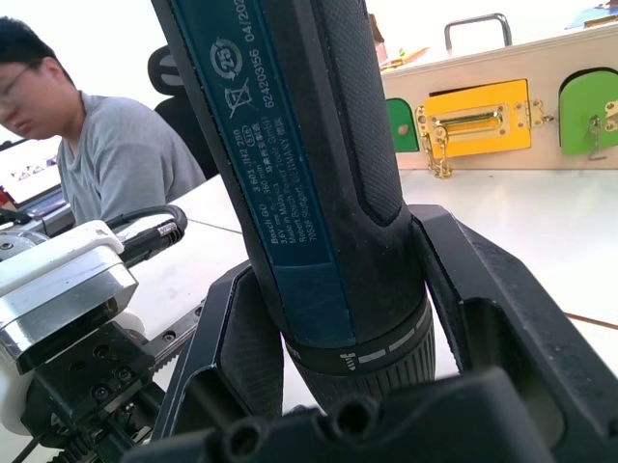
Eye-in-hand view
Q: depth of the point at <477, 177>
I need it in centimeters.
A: Close to 40.0 cm.
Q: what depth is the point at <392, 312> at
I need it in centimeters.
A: Around 7.5 cm.
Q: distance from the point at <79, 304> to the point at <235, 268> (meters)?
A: That's roughly 0.058 m.
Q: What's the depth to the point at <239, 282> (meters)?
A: 0.079 m from the camera.
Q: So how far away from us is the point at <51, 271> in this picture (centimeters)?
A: Maybe 11.2 cm.
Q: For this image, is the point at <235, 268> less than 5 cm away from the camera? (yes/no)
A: no
